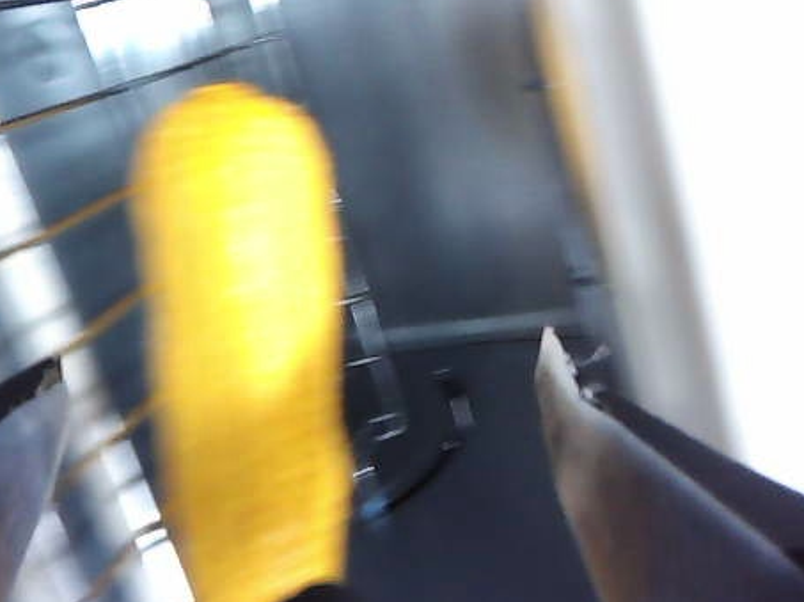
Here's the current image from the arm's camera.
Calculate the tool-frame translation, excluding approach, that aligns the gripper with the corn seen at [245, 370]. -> Move the gripper 1.5 cm to the left and 2.8 cm down.
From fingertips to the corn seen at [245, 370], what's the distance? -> My estimate: 5.8 cm.
